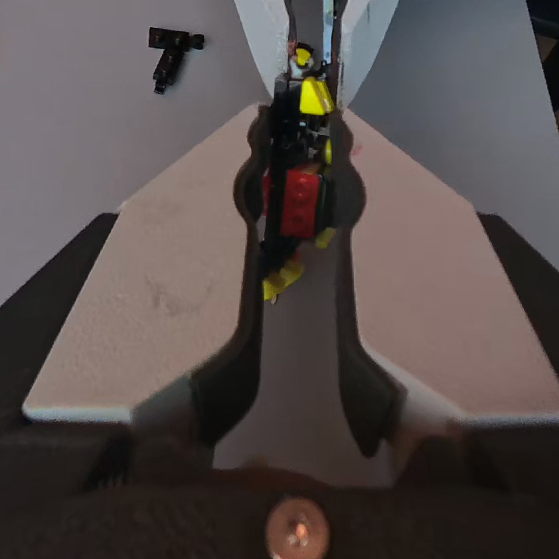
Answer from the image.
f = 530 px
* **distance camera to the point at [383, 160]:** 10.5 cm
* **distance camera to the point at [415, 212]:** 9.3 cm
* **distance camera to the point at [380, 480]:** 18.6 cm
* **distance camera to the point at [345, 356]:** 7.9 cm
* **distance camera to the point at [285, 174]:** 13.1 cm
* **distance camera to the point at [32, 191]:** 17.6 cm
